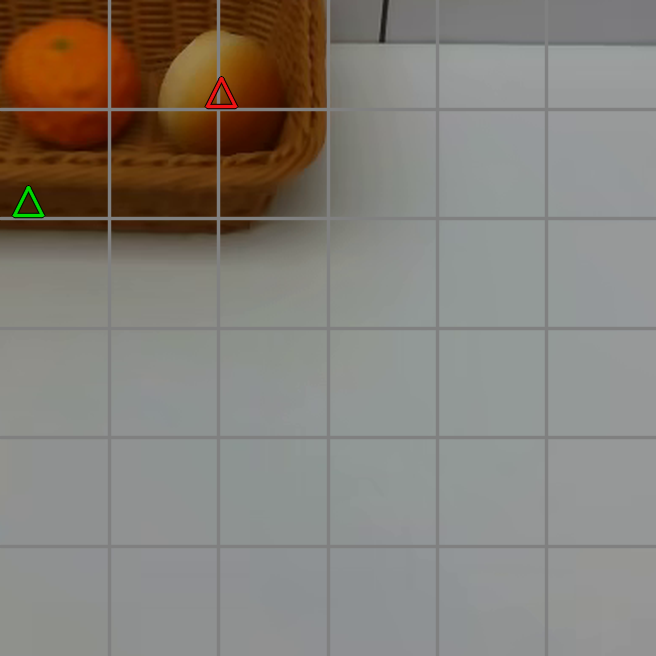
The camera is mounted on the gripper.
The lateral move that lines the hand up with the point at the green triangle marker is five inches to the left.
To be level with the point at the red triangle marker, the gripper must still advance seventeen inches.
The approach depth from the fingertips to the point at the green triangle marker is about sixteen inches.
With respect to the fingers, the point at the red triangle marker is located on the left.
